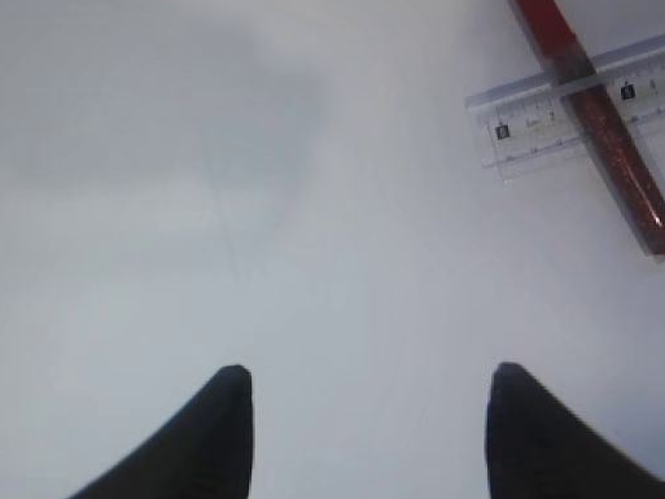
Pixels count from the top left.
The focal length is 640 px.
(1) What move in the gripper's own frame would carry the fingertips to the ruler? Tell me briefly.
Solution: 11.5 cm to the right, 4.1 cm up and 15.7 cm forward.
